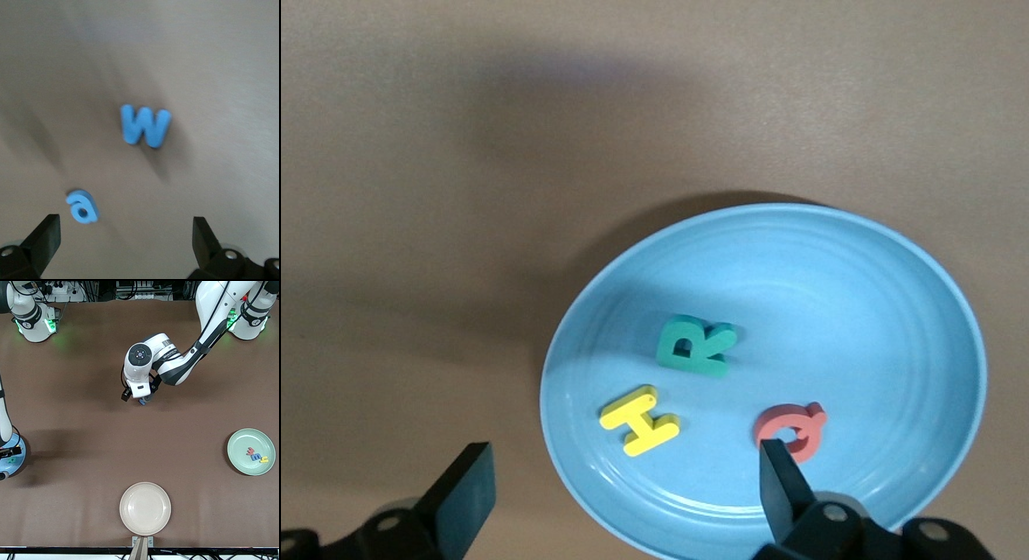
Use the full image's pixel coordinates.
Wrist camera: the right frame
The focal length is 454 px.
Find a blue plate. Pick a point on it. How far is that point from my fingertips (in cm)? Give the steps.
Where the fingertips would meet: pixel (627, 446), depth ≈ 16.4 cm
Blue plate: pixel (888, 305), depth ≈ 20.2 cm
Ahead = object depth − fingertip depth = 20.2 − 16.4 = 3.8 cm
Right of the fingertips ≈ 11.4 cm
Down from the fingertips ≈ -4.9 cm
Straight-line distance = √(ahead² + right² + down²) = √(3.8² + 11.4² + (-4.9)²) = 13.0 cm
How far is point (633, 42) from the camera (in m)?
0.173
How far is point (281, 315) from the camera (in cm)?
21.6
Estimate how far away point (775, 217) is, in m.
0.178
